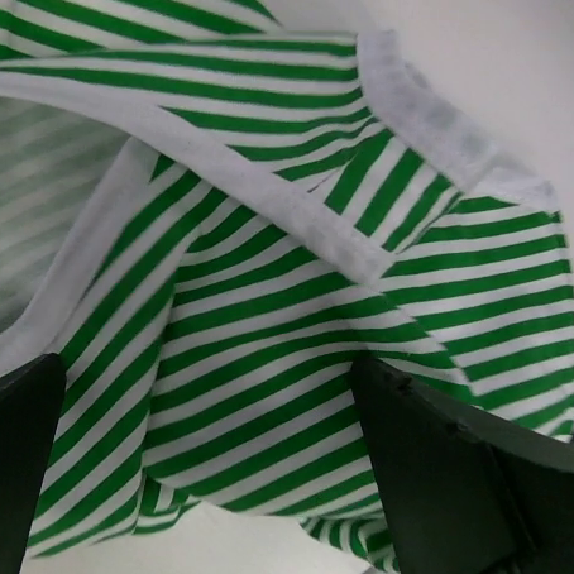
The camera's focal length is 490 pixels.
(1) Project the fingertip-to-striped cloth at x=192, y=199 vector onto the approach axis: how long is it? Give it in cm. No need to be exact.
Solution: 3 cm.
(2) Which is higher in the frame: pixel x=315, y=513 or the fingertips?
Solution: The fingertips.
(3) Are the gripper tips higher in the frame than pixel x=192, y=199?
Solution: No.
